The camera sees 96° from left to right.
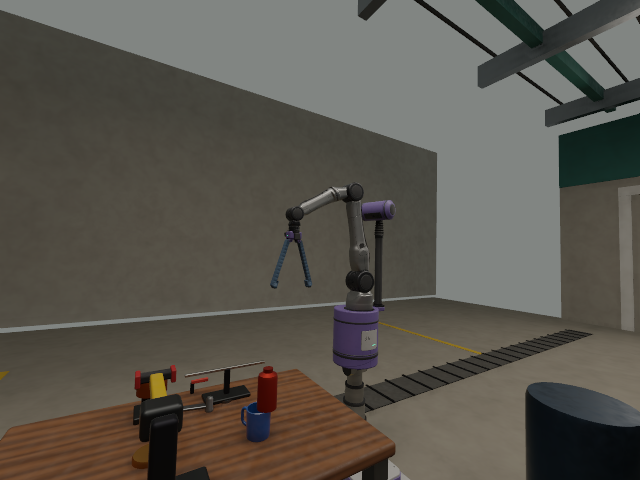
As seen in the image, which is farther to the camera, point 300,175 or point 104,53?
point 300,175

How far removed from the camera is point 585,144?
7185mm

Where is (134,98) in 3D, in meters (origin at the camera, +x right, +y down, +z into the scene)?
(-4.085, -3.116, 6.394)

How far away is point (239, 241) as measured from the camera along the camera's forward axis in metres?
7.535

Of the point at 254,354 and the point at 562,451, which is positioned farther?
the point at 254,354

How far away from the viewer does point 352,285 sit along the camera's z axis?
1.839 meters

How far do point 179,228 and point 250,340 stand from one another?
11.316 feet

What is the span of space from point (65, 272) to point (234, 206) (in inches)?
143.36

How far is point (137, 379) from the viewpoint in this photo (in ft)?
3.211

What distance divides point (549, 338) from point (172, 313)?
782.8cm

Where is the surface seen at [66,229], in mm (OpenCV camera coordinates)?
(-5002, -207, 5728)

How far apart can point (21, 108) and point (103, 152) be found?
1388 millimetres

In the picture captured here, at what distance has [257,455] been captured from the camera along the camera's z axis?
0.955 meters

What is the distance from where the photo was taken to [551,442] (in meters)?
1.444

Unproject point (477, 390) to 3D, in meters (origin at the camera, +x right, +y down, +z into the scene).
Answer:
(1.782, 1.703, 3.285)

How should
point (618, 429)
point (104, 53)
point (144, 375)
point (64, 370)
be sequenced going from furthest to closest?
point (104, 53)
point (64, 370)
point (618, 429)
point (144, 375)

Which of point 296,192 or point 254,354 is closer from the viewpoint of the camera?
point 254,354

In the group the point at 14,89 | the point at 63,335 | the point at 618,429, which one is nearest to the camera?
the point at 618,429

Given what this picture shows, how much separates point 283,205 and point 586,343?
7184mm

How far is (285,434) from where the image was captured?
1070 mm

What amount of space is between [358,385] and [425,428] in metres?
1.210

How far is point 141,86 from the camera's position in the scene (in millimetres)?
6470

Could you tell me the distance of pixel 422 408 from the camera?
9.382 ft
